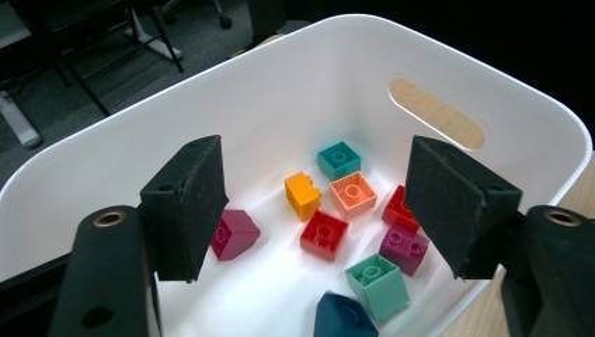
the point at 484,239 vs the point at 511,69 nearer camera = the point at 484,239
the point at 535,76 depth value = 64 centimetres
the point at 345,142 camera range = 32 centimetres
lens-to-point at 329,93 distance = 27 centimetres
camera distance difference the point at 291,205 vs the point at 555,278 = 24 centimetres
